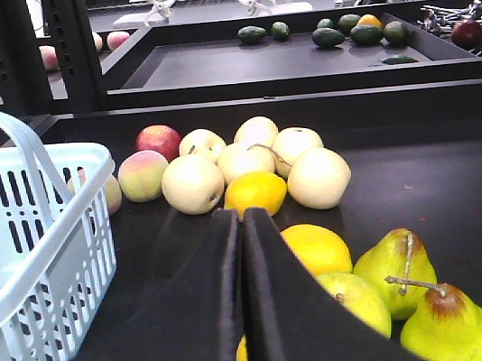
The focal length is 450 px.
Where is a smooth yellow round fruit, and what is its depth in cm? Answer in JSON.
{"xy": [254, 189], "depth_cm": 57.5}
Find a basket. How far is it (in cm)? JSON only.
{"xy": [33, 263], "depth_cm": 32.0}
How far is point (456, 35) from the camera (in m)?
1.18
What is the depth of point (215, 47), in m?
1.52
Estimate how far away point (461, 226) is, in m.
0.55
